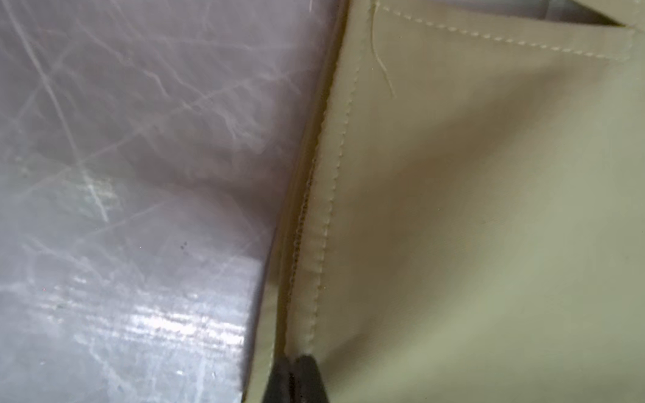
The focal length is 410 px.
- Compute the depth of the surface at 640,204 in camera coordinates.
- Around 5.8 inches.
- Camera distance of the surface at 136,161?
- Around 4.7 inches.
- Would the surface at 259,196 be farther from the viewpoint than the surface at 641,362?
- No.
- What is the distance between the camera and the surface at 571,97?
- Around 4.9 inches.
- need distance the surface at 290,91 to the surface at 136,161
- Around 2.0 inches.
- what is distance of the surface at 290,91 to the camera
- Around 5.0 inches.
- Could you estimate how far the surface at 61,278 is from the camera?
- Around 4.9 inches.
- Estimate, in the real 3D scene, the distance from the surface at 61,278 to the surface at 640,204.
- Around 7.5 inches.
